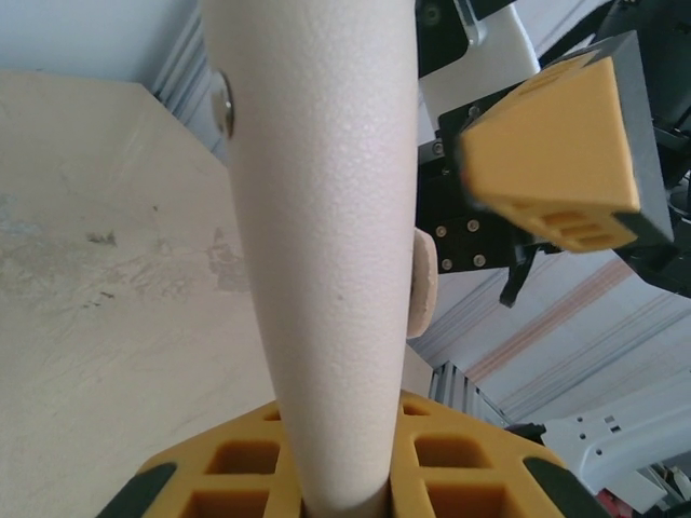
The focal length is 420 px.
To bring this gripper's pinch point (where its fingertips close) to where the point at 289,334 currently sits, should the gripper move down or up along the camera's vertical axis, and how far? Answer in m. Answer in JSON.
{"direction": "up", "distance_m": 0.025}

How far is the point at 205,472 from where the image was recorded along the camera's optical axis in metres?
0.062

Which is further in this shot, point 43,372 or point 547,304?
point 547,304

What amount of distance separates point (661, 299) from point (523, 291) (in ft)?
0.652

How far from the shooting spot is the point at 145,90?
72.4 cm

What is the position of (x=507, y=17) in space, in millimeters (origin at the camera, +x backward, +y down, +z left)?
(-168, -96, -67)

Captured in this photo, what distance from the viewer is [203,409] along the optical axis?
37.6 cm

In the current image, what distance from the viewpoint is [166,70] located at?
0.773 m

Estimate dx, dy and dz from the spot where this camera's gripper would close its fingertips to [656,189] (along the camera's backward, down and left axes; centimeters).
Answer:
(-1.3, -5.1, -8.1)

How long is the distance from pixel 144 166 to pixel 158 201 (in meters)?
0.068

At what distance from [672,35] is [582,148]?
0.486 ft

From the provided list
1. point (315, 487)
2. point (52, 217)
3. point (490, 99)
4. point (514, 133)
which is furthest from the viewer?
point (52, 217)

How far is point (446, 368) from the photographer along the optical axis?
2.466 feet

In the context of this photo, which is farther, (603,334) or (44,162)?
(603,334)

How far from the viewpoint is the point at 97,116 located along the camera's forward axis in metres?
0.579

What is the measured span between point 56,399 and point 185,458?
0.308m

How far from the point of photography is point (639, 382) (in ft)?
2.252

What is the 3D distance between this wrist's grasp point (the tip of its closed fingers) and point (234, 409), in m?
0.340

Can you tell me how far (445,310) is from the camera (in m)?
0.751

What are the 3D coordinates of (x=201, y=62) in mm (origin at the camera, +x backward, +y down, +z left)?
(-754, -351, 252)

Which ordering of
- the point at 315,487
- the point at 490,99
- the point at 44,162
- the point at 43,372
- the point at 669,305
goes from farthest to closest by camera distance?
the point at 669,305, the point at 44,162, the point at 43,372, the point at 490,99, the point at 315,487

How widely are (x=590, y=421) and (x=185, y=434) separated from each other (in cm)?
38.6

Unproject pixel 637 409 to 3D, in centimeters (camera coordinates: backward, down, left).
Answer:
(-39.6, 14.6, -28.2)

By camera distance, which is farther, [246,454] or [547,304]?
[547,304]

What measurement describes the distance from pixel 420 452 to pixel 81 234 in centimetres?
44.8

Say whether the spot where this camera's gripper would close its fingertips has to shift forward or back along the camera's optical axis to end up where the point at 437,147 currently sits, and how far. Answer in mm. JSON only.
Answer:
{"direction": "forward", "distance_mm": 101}

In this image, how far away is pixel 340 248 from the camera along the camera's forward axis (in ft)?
0.154
